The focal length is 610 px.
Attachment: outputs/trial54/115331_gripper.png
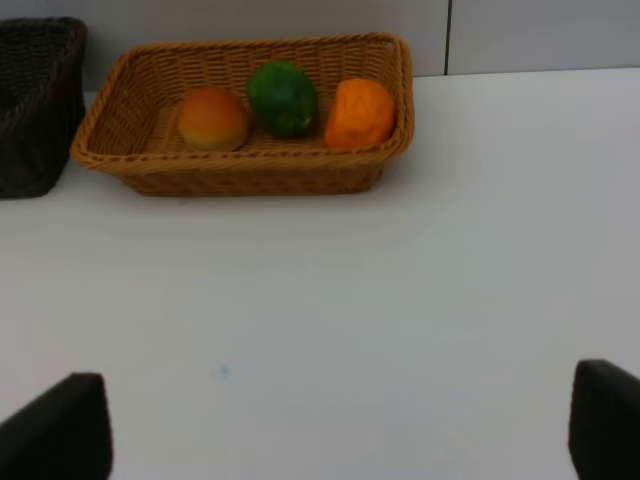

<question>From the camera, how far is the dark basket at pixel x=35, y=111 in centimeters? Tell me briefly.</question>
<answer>Around 54.8 cm.</answer>
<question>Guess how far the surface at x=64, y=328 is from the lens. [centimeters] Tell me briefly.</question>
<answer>Maybe 49.3 cm.</answer>
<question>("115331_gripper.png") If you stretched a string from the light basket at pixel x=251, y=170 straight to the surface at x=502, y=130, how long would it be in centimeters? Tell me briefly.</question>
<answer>Approximately 26.8 cm.</answer>
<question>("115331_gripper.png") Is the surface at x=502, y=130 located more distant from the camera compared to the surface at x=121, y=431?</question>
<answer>yes</answer>
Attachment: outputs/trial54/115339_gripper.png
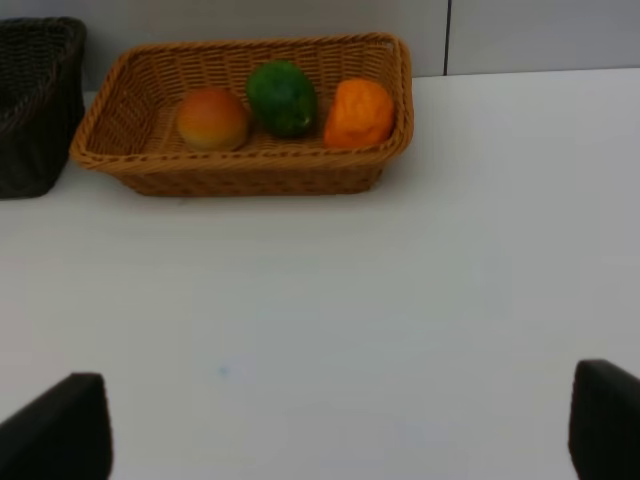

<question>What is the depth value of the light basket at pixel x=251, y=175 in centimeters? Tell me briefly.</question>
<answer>54.9 cm from the camera.</answer>
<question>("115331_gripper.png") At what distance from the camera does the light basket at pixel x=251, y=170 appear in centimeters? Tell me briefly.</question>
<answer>Roughly 53.0 cm from the viewpoint.</answer>
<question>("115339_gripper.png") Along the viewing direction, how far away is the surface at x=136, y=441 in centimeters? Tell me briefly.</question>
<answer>42.3 cm or so.</answer>
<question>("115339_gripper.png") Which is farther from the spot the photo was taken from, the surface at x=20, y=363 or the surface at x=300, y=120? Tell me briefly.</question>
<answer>Looks like the surface at x=300, y=120.</answer>
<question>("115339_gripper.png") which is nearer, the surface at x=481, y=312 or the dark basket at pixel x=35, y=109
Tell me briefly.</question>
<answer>It's the surface at x=481, y=312.</answer>
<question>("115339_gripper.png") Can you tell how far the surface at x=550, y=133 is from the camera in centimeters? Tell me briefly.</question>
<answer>The depth is 61.6 cm.</answer>
